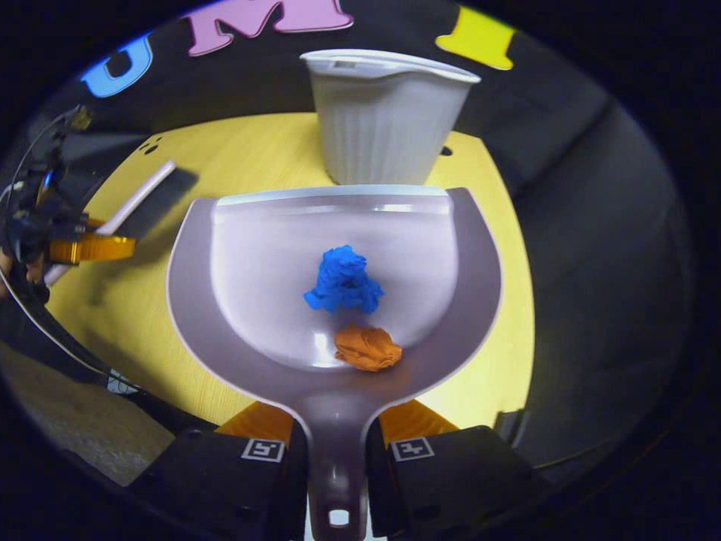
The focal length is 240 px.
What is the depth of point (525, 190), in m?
0.42
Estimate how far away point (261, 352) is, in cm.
15.1
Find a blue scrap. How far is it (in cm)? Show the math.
Location: (348, 290)
Edge pixels: (319, 271), (378, 300)
Apparent size = sqrt((378 - 319)**2 + (300 - 271)**2) = 66 px
Physical size ~ 4.6 cm
Depth = focal length * physical size / apparent size = 240 * 4.6 / 66 = 16.7 cm
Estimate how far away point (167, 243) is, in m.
0.28
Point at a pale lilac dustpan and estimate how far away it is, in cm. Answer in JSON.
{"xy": [254, 239], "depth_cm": 17.6}
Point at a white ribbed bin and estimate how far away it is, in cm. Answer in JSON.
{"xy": [394, 115], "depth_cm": 15.6}
